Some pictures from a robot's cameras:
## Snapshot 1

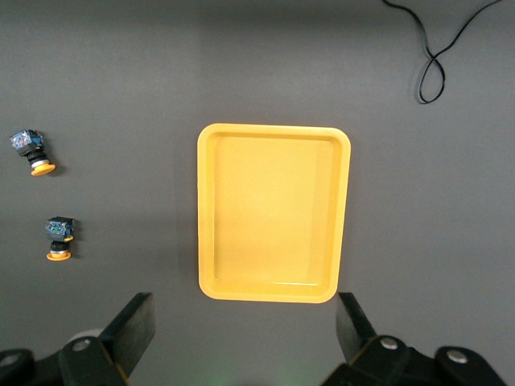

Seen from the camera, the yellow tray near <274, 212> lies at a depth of 0.588 m.
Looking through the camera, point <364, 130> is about 0.553 m away.
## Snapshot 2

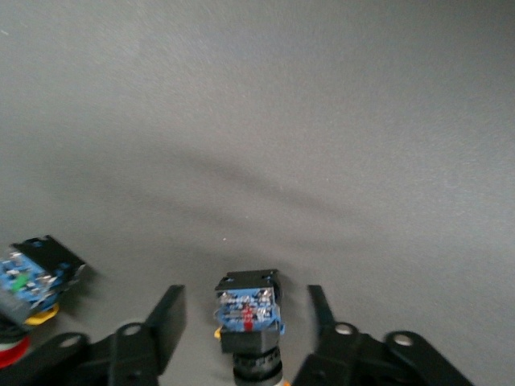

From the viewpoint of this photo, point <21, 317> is 0.185 m away.
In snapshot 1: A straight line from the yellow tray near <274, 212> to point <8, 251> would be 0.543 m long.
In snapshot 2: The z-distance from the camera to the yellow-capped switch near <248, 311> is 0.169 m.
